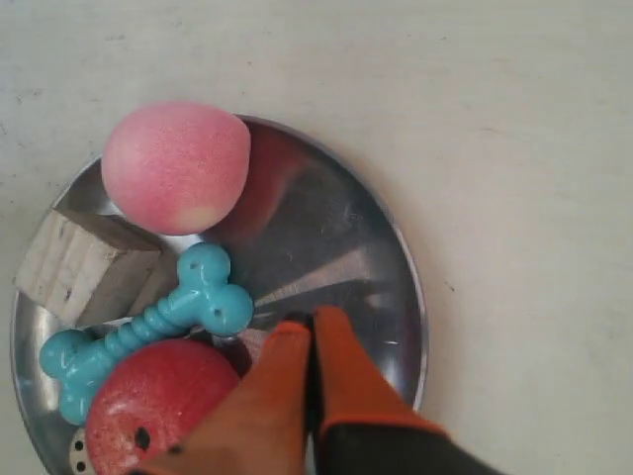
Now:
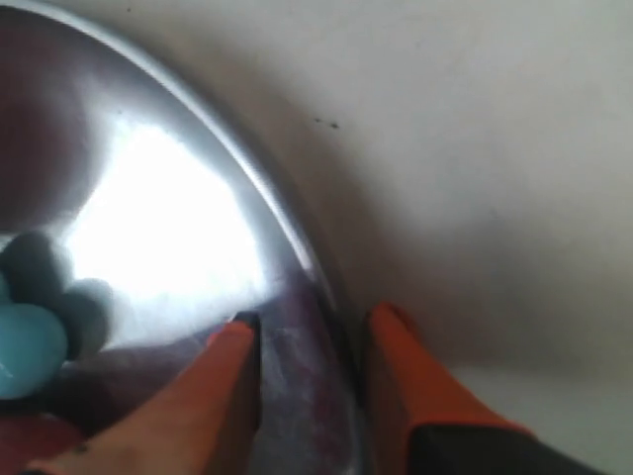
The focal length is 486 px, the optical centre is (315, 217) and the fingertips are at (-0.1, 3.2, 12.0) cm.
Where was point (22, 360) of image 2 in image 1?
[233, 315]
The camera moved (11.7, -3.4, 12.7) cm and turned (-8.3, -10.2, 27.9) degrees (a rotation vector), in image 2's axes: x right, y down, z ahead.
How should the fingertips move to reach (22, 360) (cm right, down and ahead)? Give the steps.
In image 1: (233, 315)
Lens distortion: small
Corrected for the turn = (233, 315) rotated by (8.3, 10.2, -27.9) degrees = (355, 251)
Parallax in x = 355 − 22 = 333 px
Pixels from centre = 355 − 315 = 40 px
Depth = (focal length × move right − pixels from centre × move ahead) / parallax = (486 × 11.7 − 40 × 12.7) / 333 = (5686.2 − 508) / 333 = 5178.2 / 333 = 15.6 cm
Right of the camera = (x − centre x) × depth / focal length = (22 − 315) × 15.6 / 486 = -9.4 cm
Down from the camera = (y − centre y) × depth / focal length = (360 − 217) × 15.6 / 486 = 4.6 cm
Offset = (right, down, depth) − fingertips = (-9.4, 4.6, 15.6) − (-0.1, 3.2, 12.0) = (-9.3, 1.4, 3.6) cm
Between the fingers? no
